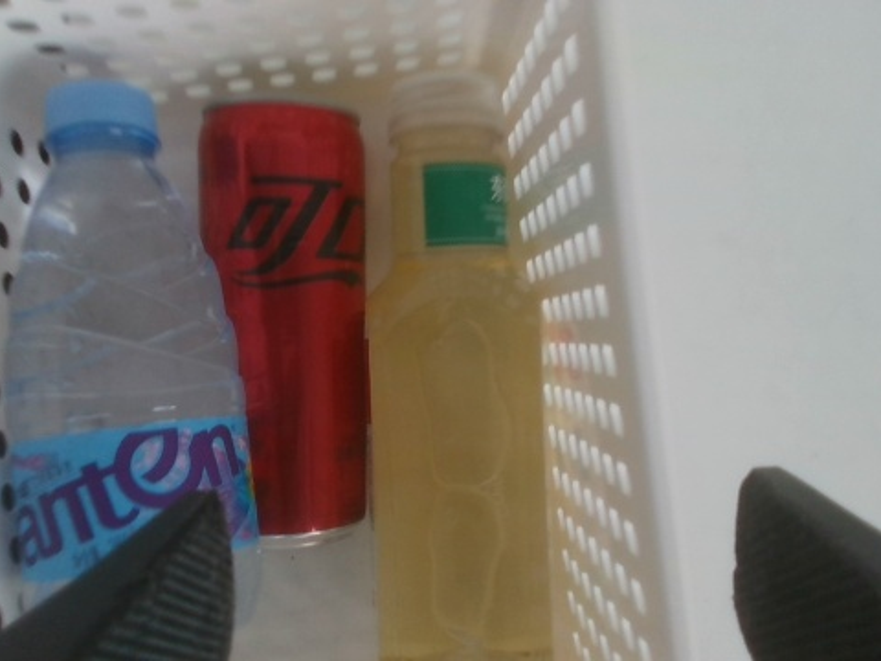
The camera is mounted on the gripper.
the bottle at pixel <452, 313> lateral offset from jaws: left by 7mm
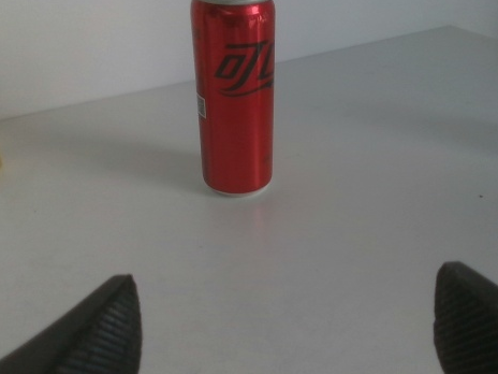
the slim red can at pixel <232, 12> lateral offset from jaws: left by 28mm
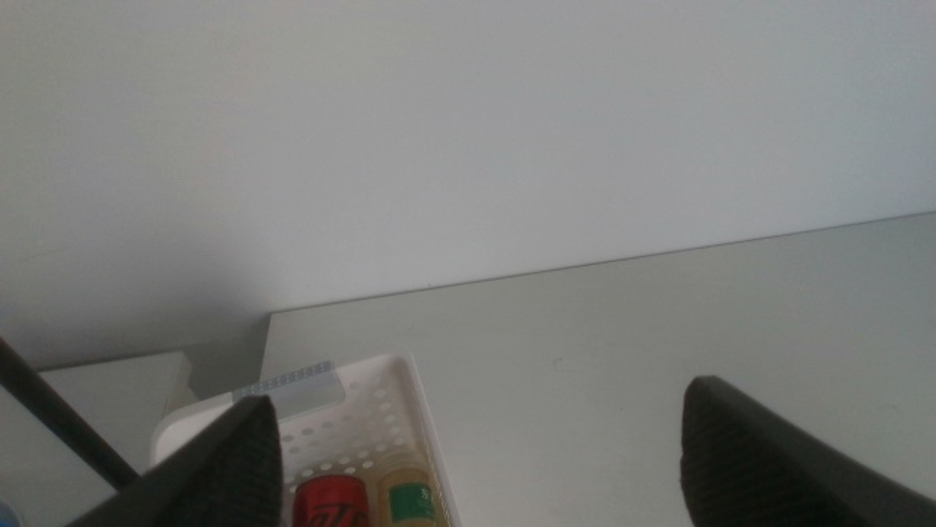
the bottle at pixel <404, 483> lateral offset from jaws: left by 49mm
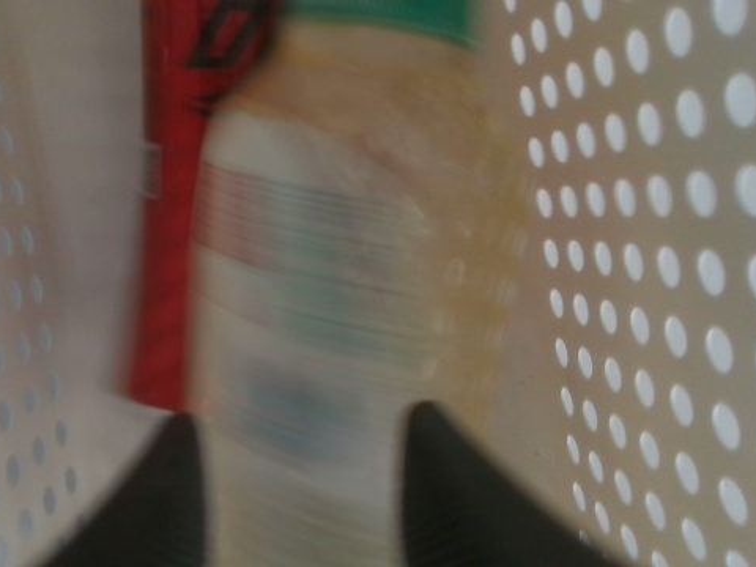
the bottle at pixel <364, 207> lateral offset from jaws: right by 16mm
